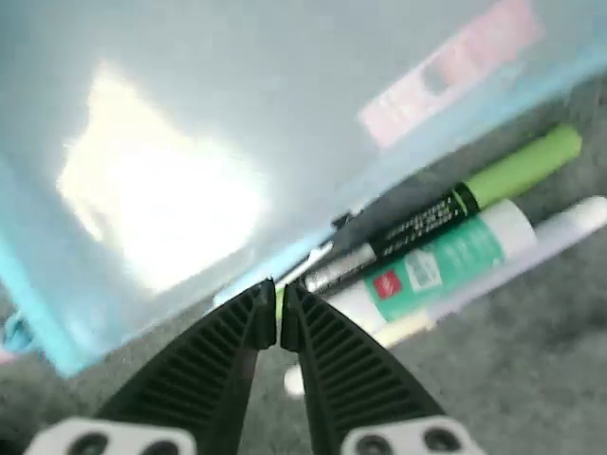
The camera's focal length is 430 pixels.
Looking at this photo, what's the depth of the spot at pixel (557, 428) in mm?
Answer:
Approximately 201 mm
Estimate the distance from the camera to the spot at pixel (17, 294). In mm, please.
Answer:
Approximately 172 mm
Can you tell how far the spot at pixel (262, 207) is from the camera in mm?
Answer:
Approximately 165 mm
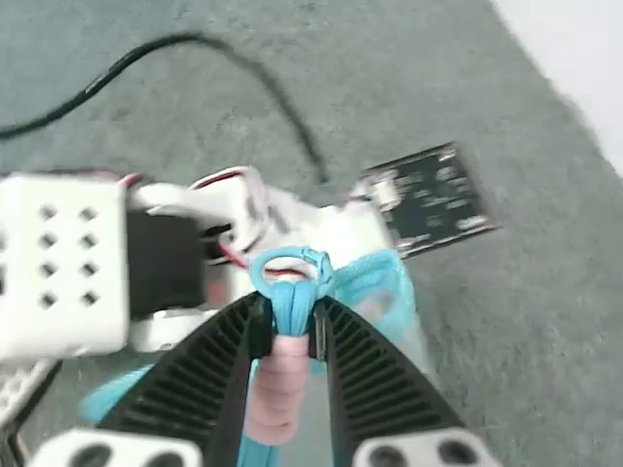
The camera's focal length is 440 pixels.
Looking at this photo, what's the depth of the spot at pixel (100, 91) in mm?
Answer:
Approximately 364 mm
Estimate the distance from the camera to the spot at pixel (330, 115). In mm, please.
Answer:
Approximately 401 mm
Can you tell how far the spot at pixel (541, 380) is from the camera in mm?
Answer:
Approximately 365 mm
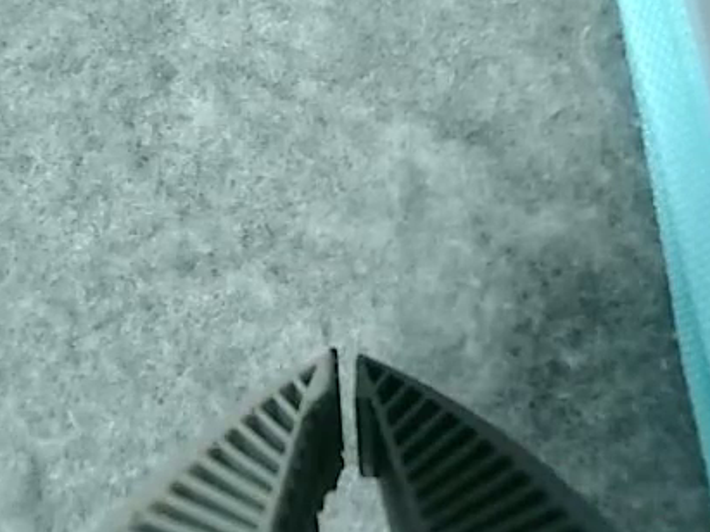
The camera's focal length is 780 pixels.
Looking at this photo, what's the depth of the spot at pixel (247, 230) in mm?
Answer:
Approximately 165 mm
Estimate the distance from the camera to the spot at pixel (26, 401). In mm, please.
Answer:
Approximately 178 mm
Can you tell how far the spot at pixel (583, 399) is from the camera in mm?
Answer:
Approximately 135 mm
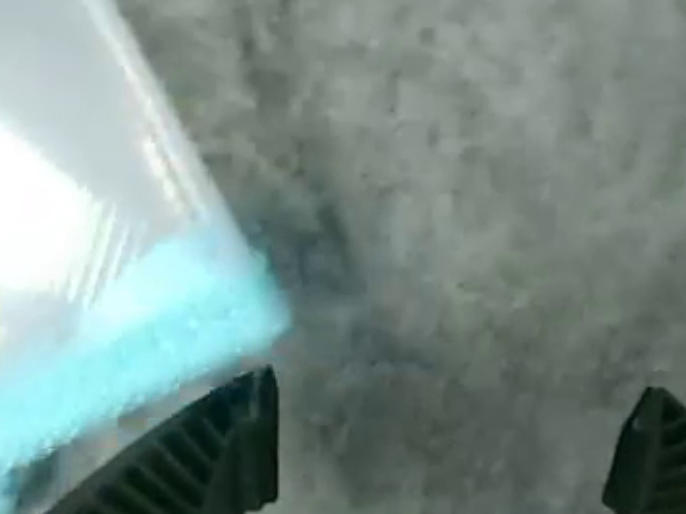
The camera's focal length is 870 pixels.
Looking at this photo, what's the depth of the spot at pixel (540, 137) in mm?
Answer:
Approximately 142 mm
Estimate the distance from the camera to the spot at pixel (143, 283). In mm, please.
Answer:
Approximately 138 mm
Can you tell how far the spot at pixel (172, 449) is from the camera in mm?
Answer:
Approximately 113 mm
